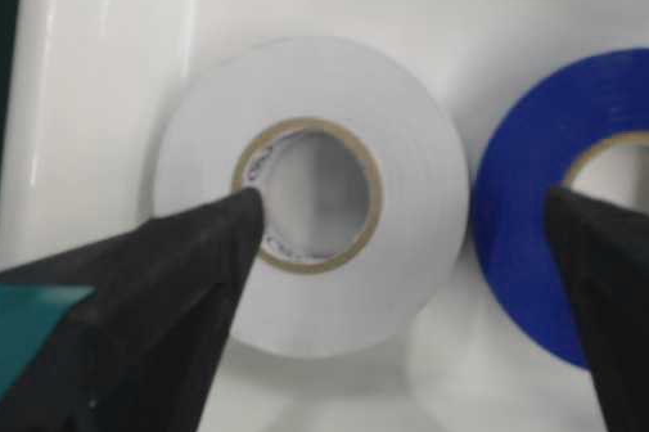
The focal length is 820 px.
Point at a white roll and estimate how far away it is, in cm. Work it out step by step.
Position in the image: (318, 122)
Edge pixels: (236, 61), (404, 327)
Apparent span = √((404 - 236)² + (327 - 61)²) = 315 px
True span ≈ 7.5 cm
Distance from the camera = focal length × true span / apparent span = 820 × 7.5 / 315 = 19.5 cm
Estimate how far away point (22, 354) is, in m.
0.091
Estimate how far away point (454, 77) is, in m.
0.206
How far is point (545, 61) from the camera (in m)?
0.203
